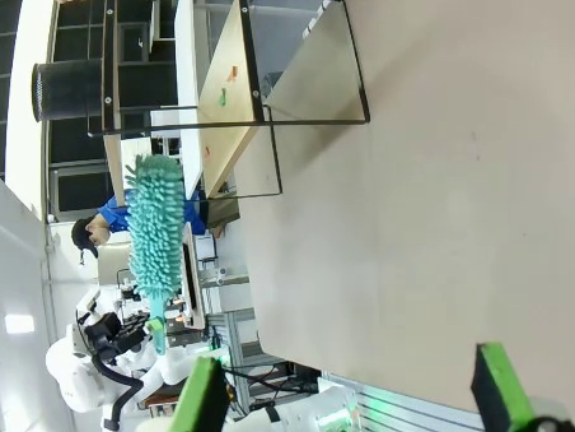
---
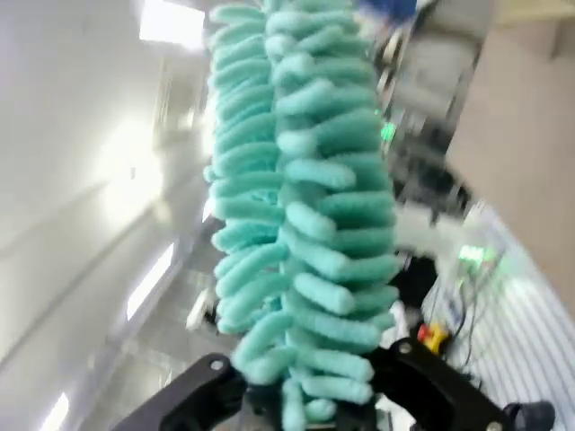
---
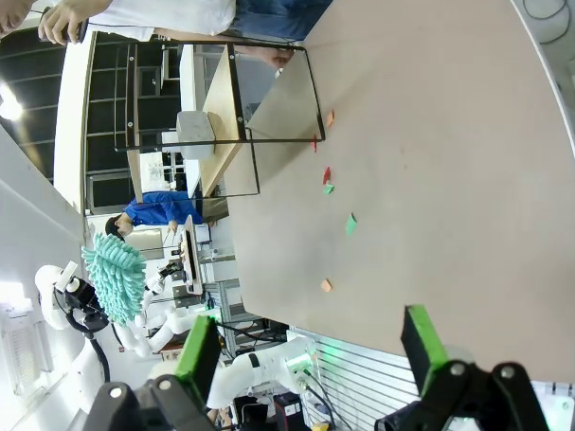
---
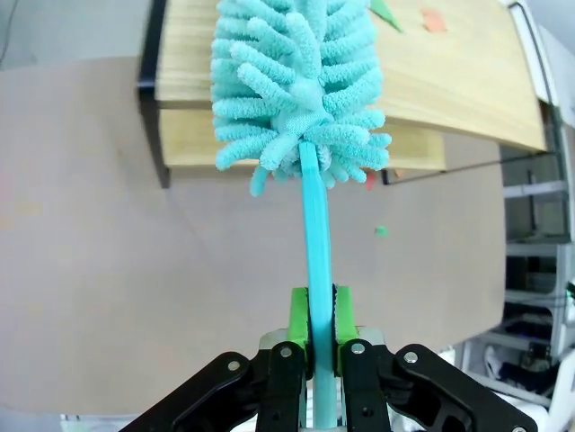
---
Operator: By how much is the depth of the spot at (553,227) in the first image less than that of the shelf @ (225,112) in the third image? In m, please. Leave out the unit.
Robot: 0.271
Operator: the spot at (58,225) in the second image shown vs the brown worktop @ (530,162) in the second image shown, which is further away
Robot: spot at (58,225) in the second image shown
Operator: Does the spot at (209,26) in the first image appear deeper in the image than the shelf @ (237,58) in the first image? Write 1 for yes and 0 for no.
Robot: 1
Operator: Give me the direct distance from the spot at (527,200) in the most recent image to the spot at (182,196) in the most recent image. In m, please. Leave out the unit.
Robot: 2.946
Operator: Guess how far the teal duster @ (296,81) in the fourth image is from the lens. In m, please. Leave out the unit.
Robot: 0.115
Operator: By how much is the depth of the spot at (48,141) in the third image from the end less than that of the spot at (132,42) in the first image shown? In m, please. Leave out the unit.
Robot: 3.236
